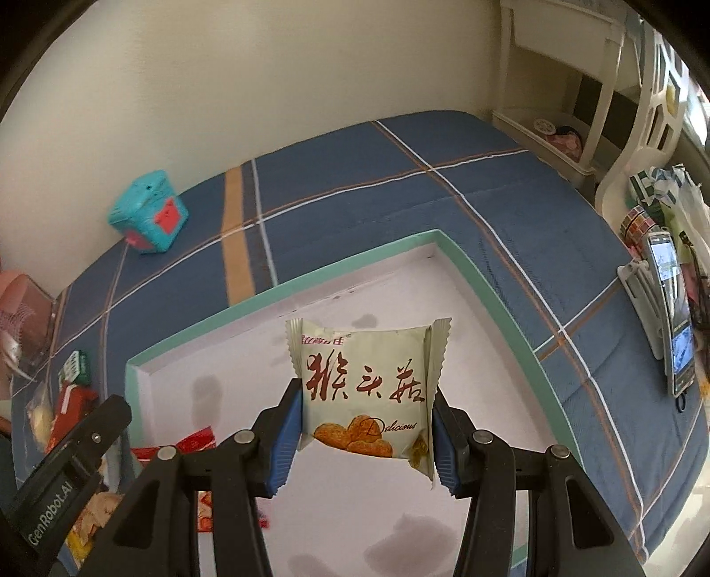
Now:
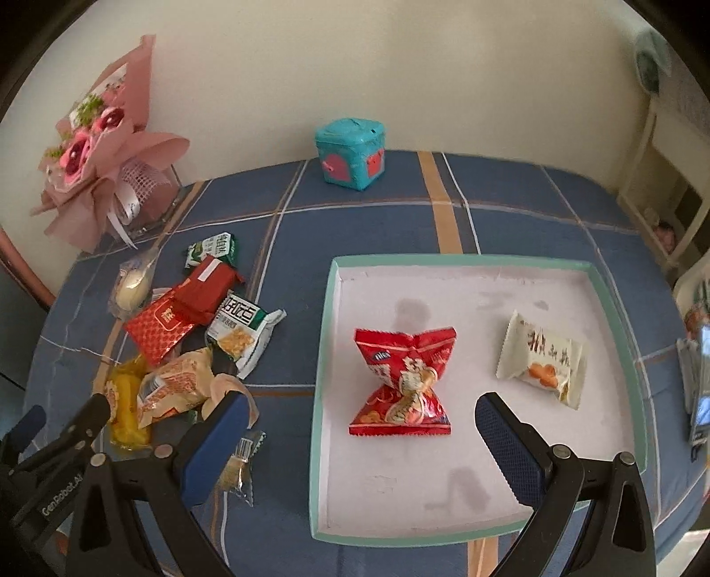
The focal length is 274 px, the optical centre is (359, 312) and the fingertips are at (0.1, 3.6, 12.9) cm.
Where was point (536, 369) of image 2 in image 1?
[330, 437]
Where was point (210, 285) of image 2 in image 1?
[70, 415]
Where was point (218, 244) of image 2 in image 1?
[71, 366]
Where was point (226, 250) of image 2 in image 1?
[77, 370]
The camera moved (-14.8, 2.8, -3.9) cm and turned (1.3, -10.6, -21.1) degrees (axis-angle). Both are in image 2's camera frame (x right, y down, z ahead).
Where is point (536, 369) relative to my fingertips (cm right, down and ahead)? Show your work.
Match in image 1: (330, 437)
Lens distortion: too large to triangulate
Depth ≈ 18.0 cm
Right of the camera ≈ 13.9 cm
Down from the camera ≈ 4.5 cm
From the fingertips = (right, down, depth) - fingertips = (13.9, 4.5, 18.0) - (0.1, 3.6, 12.9) = (13.8, 0.9, 5.1) cm
Between the fingers? no
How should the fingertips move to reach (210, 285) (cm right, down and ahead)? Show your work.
Match in image 1: (70, 415)
Lens distortion: too large to triangulate
Depth ≈ 23.7 cm
Right of the camera ≈ -14.6 cm
Down from the camera ≈ -2.7 cm
From the fingertips = (right, down, depth) - fingertips = (-14.6, -2.7, 23.7) - (0.1, 3.6, 12.9) = (-14.7, -6.3, 10.8) cm
Between the fingers? no
